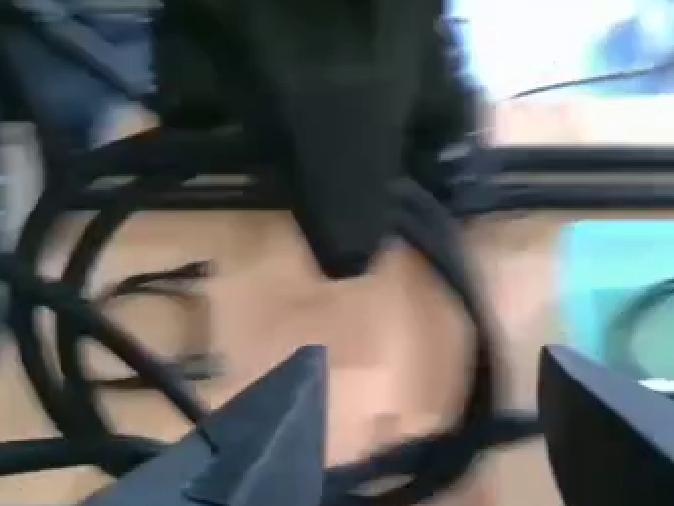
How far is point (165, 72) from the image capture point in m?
0.168

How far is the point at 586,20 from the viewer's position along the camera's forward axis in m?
2.508

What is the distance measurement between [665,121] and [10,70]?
641 mm

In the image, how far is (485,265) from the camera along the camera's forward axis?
56.7 centimetres

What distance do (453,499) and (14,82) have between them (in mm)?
487

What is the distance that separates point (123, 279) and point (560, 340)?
1.264 feet

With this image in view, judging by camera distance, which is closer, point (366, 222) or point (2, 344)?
point (366, 222)

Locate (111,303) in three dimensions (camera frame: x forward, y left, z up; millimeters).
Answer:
(577, 197, -45)

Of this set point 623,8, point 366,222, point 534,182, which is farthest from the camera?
point 623,8

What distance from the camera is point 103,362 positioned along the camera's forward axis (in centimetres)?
53.4

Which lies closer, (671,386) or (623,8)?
(671,386)

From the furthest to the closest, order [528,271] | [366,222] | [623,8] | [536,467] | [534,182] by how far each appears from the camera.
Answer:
[623,8] → [534,182] → [528,271] → [536,467] → [366,222]

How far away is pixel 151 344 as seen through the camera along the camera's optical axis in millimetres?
540

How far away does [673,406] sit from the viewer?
7.8 cm

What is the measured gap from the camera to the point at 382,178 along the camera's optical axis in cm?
13.1

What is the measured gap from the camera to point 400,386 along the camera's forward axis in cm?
49.1

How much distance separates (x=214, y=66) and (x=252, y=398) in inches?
3.66

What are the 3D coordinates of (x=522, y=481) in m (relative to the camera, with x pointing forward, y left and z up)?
(0.430, -0.128, -0.157)

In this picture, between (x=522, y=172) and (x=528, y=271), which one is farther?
(x=522, y=172)

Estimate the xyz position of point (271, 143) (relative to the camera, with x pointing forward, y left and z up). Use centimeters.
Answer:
(13.9, 1.4, 2.3)

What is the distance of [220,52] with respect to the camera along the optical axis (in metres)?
0.145

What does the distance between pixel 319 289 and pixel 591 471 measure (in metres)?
0.487

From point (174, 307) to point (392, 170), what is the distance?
0.466m
